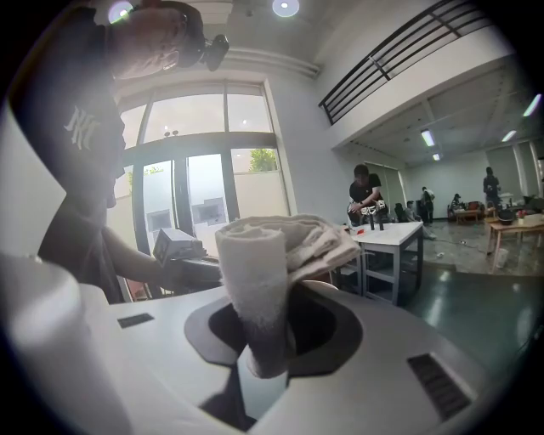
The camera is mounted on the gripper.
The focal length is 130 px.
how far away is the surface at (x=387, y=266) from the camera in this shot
1.00 m

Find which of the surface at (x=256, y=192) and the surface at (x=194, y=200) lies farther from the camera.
The surface at (x=256, y=192)

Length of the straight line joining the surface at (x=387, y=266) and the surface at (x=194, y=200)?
2.67 m

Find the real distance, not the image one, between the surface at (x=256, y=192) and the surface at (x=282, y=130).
1.27 m

